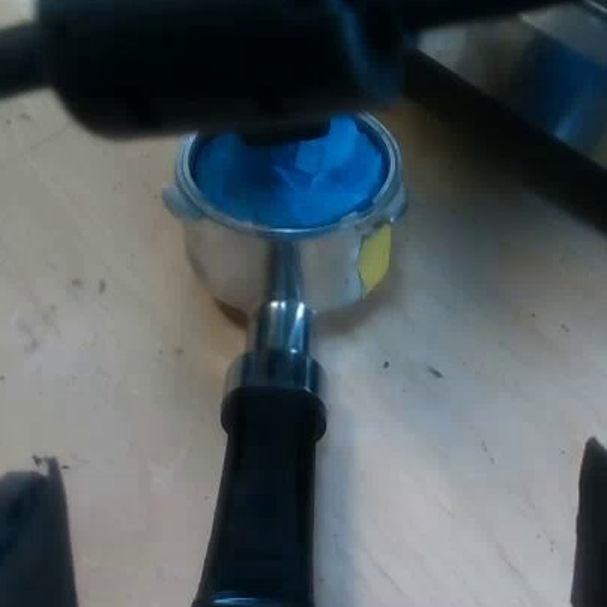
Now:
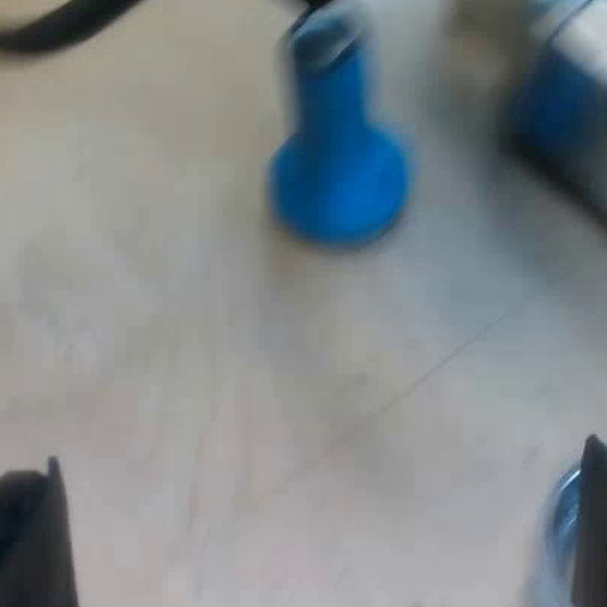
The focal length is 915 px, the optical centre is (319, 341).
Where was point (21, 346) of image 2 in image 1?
out of view
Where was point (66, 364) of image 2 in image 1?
out of view
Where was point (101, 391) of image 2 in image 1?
out of view
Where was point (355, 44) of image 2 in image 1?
moved
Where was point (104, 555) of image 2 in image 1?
out of view
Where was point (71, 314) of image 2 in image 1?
out of view
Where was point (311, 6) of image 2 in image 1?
moved
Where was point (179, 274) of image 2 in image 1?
out of view
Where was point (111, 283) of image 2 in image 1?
out of view
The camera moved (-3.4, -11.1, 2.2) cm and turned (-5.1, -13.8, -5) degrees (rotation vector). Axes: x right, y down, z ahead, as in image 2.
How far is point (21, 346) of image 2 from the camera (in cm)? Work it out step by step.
In image 1: out of view, so can't triangulate
Depth by eye ≈ 30.3 cm
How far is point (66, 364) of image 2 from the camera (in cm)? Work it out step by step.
In image 1: out of view, so can't triangulate
Depth by eye ≈ 29.8 cm
